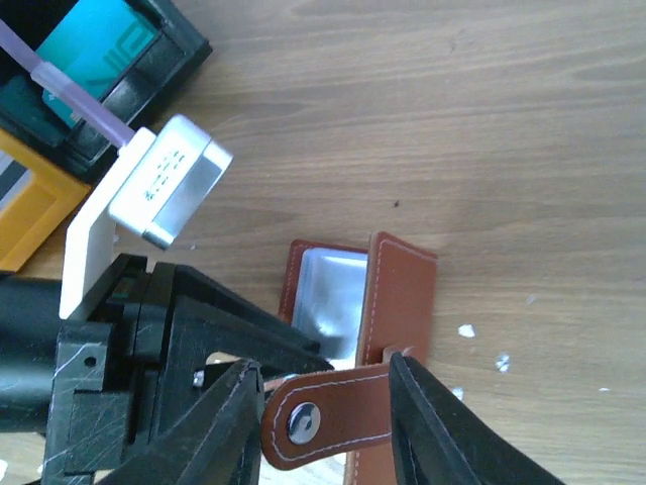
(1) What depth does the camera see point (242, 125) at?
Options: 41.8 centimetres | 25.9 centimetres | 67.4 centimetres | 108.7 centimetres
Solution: 25.9 centimetres
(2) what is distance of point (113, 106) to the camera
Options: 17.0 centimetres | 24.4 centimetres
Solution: 24.4 centimetres
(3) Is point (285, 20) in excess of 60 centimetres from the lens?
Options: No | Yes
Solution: No
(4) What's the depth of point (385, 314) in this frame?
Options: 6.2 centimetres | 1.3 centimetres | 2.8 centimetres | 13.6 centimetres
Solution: 13.6 centimetres
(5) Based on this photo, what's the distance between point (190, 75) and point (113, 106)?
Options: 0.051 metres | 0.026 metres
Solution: 0.051 metres
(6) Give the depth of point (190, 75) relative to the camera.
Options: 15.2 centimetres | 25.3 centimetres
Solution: 25.3 centimetres
